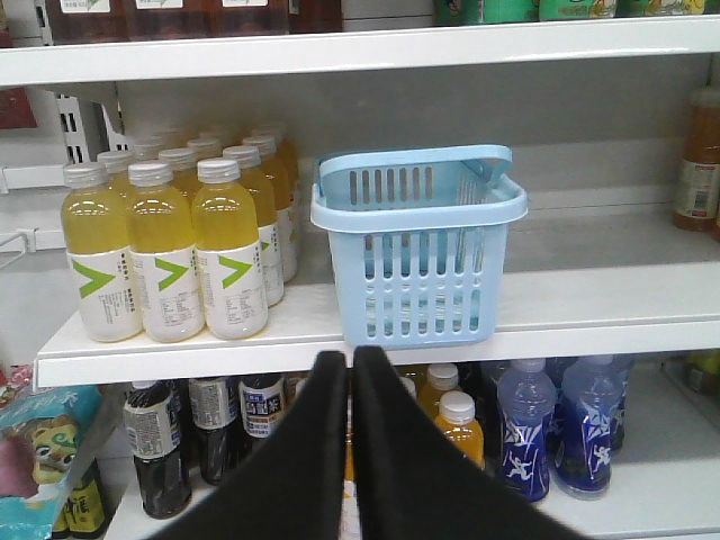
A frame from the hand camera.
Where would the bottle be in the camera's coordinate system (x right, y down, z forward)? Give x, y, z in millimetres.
-246, -37, 545

